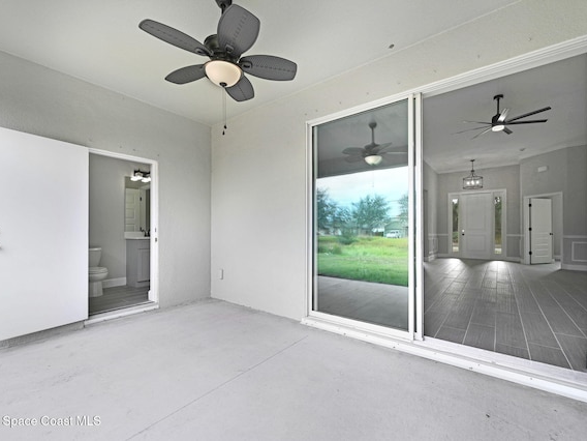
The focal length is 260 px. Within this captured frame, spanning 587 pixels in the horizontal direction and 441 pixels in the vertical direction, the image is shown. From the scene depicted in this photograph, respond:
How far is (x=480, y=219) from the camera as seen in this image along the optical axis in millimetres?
8965

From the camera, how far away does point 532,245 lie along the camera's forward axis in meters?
7.53

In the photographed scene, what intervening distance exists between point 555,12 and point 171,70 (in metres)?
3.39

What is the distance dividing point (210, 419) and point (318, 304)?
5.95 ft

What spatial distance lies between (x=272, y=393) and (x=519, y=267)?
26.2 feet

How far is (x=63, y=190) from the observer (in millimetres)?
2828

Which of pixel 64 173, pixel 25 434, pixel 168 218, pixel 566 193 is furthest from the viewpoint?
pixel 566 193

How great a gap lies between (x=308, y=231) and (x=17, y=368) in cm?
287

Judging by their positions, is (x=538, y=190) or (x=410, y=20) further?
(x=538, y=190)

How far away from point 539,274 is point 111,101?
8.67 m

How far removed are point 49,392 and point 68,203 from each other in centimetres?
190

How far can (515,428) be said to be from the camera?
4.95 ft

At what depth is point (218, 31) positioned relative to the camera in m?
1.69

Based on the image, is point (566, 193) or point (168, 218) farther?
point (566, 193)

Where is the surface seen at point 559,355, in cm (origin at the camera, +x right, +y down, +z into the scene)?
(222, 113, 222)

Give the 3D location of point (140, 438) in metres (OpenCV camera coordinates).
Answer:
(-0.82, 1.17, 1.41)

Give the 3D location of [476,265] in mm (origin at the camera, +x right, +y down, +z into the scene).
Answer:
(5112, 1255, 7396)

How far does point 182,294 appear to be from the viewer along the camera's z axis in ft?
13.0

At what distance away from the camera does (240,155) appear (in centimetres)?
399

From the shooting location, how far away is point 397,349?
2445 millimetres

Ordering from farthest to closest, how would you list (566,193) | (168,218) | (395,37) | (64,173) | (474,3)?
(566,193), (168,218), (64,173), (395,37), (474,3)

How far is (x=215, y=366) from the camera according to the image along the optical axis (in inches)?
84.5

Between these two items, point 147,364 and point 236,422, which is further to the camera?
point 147,364
